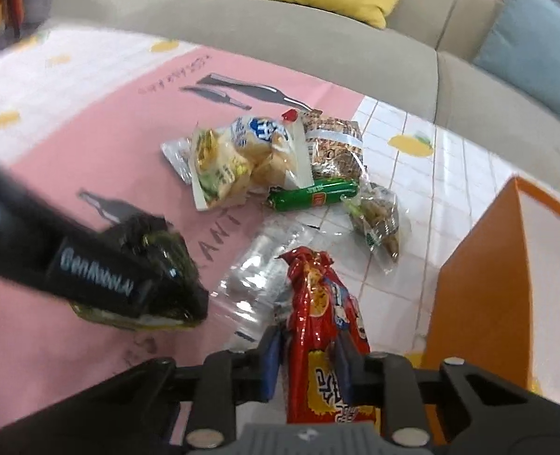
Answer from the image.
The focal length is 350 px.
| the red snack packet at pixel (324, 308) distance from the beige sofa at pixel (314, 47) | 0.61 m |
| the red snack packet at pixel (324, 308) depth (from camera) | 0.14 m |
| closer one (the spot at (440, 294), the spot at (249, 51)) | the spot at (440, 294) |
